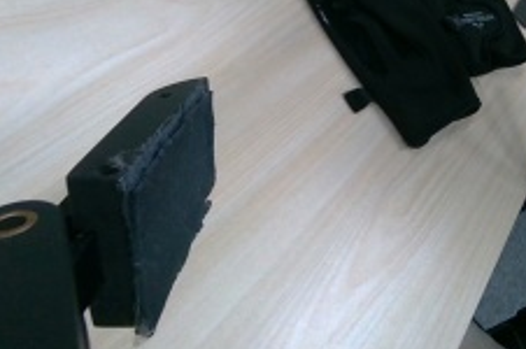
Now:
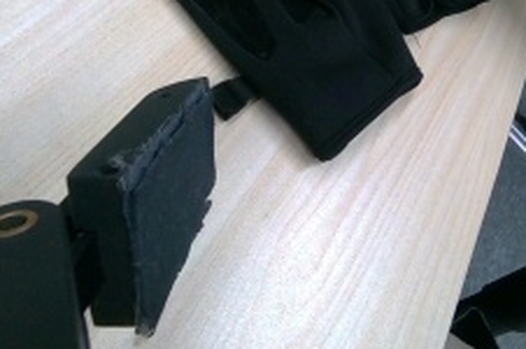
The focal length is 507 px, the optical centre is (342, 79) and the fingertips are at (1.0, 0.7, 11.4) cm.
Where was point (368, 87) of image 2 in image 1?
[445, 104]
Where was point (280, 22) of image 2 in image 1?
[390, 57]
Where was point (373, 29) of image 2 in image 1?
[448, 67]
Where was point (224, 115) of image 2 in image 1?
[355, 110]
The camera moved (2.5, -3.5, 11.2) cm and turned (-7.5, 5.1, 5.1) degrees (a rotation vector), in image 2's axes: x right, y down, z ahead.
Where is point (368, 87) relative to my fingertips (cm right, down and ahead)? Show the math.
Match in image 1: (445, 104)
Lens distortion: small
Corrected for the turn = (445, 104) rotated by (7.5, -5.1, -5.1) degrees = (398, 31)
Shift in y = 31 − 87 = -56 px
Pixels from centre = 31 − 79 = -48 px
Depth = (focal length × move down − pixels from centre × move ahead) ÷ shift = (507 × (-3.5) − (-48) × 11.2) ÷ (-56) = (-1774.5 − (-537.6)) ÷ (-56) = -1236.9 ÷ (-56) = 22.1 cm
Right of the camera = (x − centre x) × depth ÷ focal length = (368 − 342) × 22.1 ÷ 507 = 1.1 cm
Down from the camera = (y − centre y) × depth ÷ focal length = (87 − 79) × 22.1 ÷ 507 = 0.3 cm
Offset = (right, down, depth) − fingertips = (1.1, 0.3, 22.1) − (1.0, 0.7, 11.4) = (0.1, -0.4, 10.7) cm
Would closing now pinch that exact spot? no
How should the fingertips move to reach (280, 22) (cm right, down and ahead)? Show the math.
Match in image 1: (390, 57)
Lens distortion: small
Corrected for the turn = (390, 57) rotated by (7.5, -5.1, -5.1) degrees = (340, -12)
Shift in x = 340 − 280 = 60 px
Pixels from centre = 340 − 342 = -2 px
Depth = (focal length × move right − pixels from centre × move ahead) ÷ shift = (507 × 2.5 − (-2) × 11.2) ÷ 60 = (1267.5 − (-22.4)) ÷ 60 = 1289.9 ÷ 60 = 21.5 cm
Right of the camera = (x − centre x) × depth ÷ focal length = (280 − 342) × 21.5 ÷ 507 = -2.6 cm
Down from the camera = (y − centre y) × depth ÷ focal length = (22 − 79) × 21.5 ÷ 507 = -2.4 cm
Offset = (right, down, depth) − fingertips = (-2.6, -2.4, 21.5) − (1.0, 0.7, 11.4) = (-3.6, -3.1, 10.1) cm
Would closing now pinch that exact spot? no
